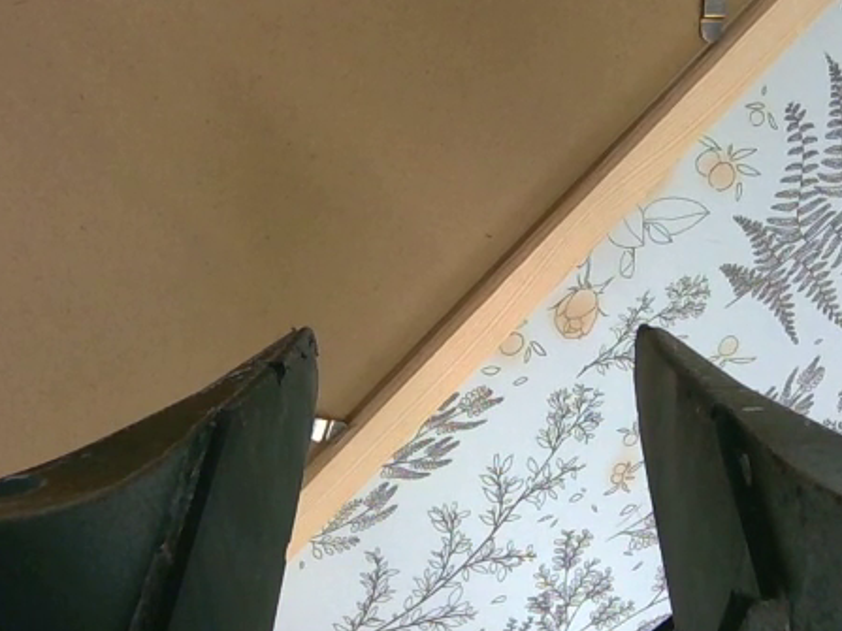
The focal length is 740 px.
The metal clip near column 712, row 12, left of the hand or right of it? The answer is right.
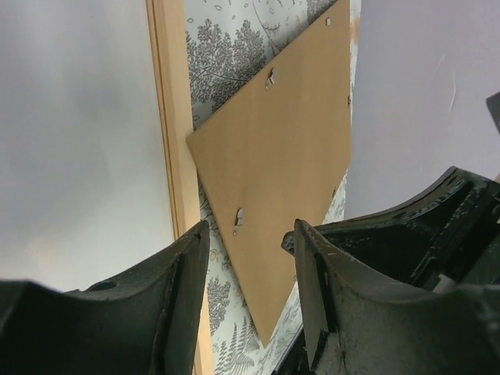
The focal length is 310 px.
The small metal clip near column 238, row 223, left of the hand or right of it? The answer is left.
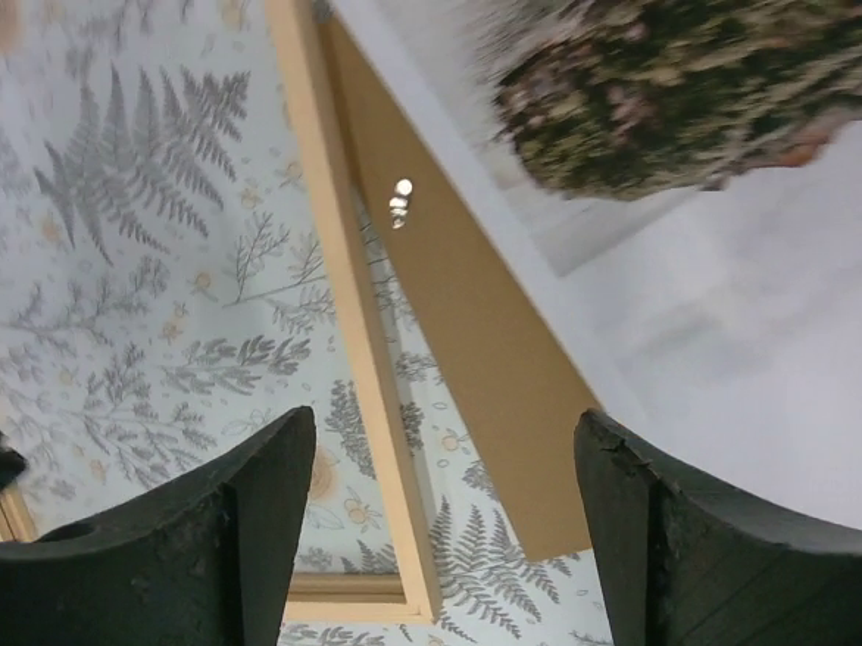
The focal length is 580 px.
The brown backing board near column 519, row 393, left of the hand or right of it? The answer is right.
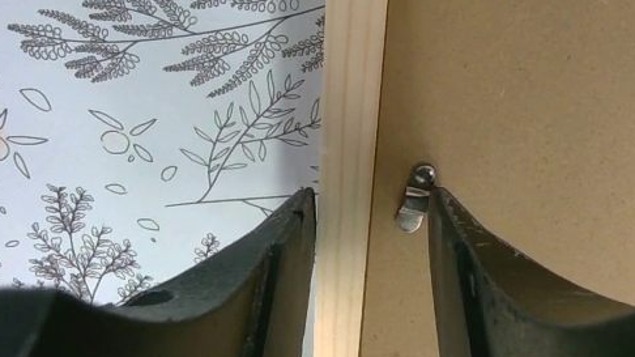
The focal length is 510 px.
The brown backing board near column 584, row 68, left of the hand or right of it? The answer is right.
